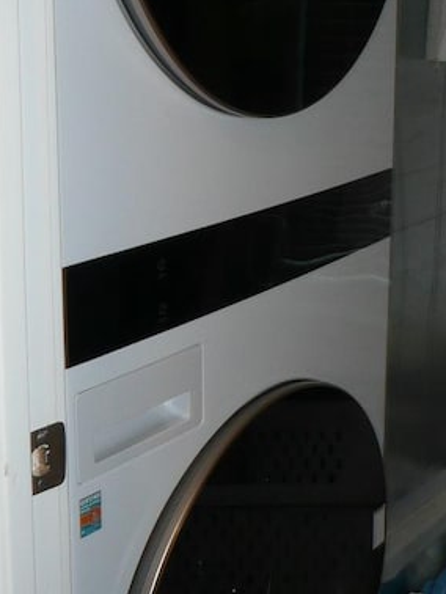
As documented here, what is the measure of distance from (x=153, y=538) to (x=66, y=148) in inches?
16.5

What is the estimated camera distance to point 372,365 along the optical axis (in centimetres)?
144

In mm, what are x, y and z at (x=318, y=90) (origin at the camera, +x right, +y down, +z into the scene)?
(107, -234, 1158)

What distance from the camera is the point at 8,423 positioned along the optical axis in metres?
0.90

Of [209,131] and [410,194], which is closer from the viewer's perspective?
[209,131]

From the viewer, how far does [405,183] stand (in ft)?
5.83

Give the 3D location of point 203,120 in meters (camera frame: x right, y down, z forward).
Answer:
(-0.02, -0.18, 1.04)

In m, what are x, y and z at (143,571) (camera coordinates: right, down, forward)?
(-0.08, 0.27, 1.08)

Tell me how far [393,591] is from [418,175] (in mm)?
751

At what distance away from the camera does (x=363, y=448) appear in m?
1.41

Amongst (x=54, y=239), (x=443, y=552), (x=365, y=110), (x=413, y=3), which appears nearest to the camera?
(x=54, y=239)

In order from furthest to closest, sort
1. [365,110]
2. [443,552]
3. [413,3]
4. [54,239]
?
[443,552]
[413,3]
[365,110]
[54,239]

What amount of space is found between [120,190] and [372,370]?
0.60m

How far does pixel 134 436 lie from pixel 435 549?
1149 millimetres

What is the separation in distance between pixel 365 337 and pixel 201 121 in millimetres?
479

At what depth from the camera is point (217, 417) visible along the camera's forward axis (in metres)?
1.15

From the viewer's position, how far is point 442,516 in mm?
2027

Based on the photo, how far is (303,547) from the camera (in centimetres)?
133

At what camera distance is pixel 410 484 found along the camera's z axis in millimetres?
1976

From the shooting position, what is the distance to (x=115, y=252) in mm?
967

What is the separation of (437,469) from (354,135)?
38.4 inches

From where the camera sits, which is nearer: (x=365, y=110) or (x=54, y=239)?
(x=54, y=239)

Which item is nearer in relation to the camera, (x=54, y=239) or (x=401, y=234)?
(x=54, y=239)
